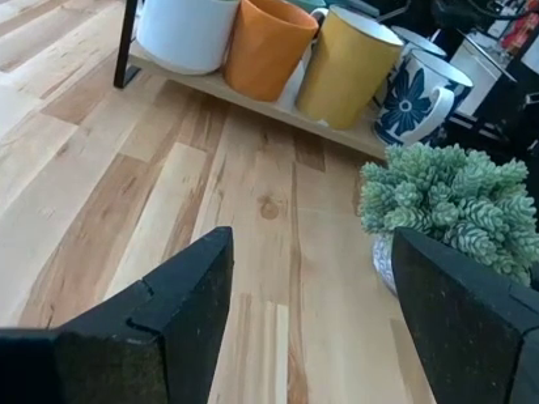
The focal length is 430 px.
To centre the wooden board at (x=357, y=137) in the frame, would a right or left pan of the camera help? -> right
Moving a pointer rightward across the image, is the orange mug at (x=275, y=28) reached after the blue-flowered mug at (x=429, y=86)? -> no
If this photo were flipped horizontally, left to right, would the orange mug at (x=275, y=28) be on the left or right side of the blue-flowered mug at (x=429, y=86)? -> right
